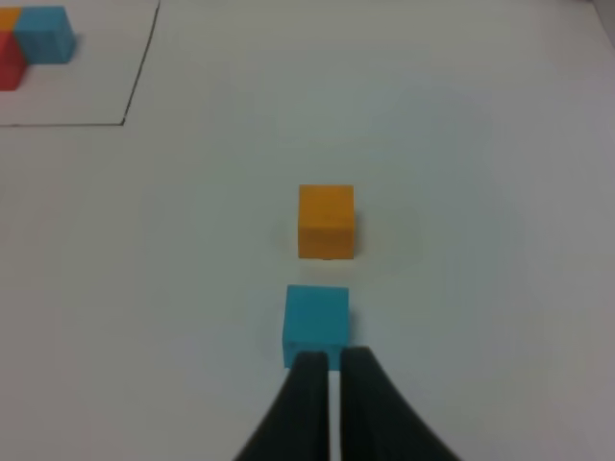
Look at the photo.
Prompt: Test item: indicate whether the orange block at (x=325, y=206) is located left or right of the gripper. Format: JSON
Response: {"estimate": "right"}

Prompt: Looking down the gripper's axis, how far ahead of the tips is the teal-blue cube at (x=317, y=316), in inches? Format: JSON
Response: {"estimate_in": 8.7}

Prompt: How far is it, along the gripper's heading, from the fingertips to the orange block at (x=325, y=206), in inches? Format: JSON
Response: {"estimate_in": 11.8}

